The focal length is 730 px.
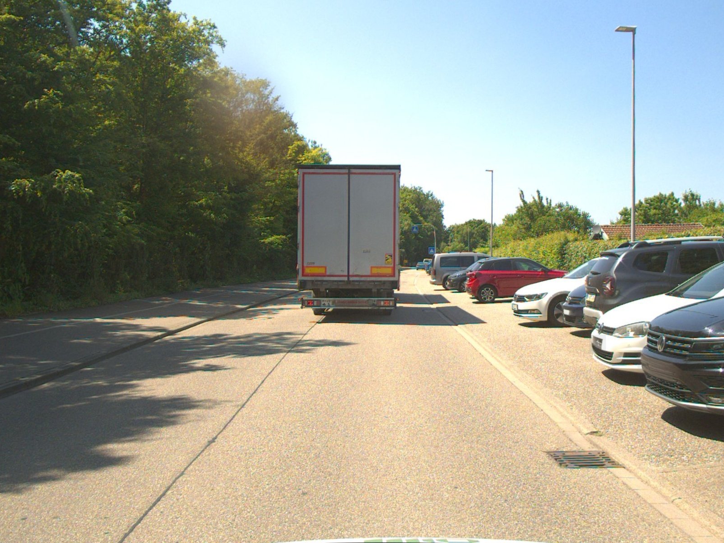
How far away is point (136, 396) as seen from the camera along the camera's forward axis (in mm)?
8450

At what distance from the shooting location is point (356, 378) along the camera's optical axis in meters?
9.35

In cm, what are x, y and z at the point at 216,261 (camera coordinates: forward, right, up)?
(4491, -890, 60)

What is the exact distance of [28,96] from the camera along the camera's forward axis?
2126 cm

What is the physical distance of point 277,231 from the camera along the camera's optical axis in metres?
63.3

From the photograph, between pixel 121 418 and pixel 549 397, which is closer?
pixel 121 418

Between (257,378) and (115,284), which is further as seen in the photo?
(115,284)

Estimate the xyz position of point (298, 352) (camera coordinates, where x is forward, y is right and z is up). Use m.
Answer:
(11.84, -1.02, -1.25)

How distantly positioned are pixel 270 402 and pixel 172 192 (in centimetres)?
2713

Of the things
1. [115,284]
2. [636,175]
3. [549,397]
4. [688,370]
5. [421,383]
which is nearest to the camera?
[688,370]

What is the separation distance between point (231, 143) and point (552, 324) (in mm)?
25669

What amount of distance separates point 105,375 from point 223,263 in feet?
116

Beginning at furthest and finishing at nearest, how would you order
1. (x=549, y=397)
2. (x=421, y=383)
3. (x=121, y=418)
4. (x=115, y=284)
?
(x=115, y=284) > (x=421, y=383) > (x=549, y=397) > (x=121, y=418)

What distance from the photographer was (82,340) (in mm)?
13696

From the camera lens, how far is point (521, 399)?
806cm

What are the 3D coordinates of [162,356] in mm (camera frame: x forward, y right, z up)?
(12054, -3255, -1327)

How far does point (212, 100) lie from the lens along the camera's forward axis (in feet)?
102

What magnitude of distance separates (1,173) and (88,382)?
12.3m

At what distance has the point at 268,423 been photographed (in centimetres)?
684

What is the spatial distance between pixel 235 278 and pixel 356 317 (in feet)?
89.3

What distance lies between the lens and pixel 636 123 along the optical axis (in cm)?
2311

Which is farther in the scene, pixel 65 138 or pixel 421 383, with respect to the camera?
pixel 65 138

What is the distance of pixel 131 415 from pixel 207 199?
2954 centimetres
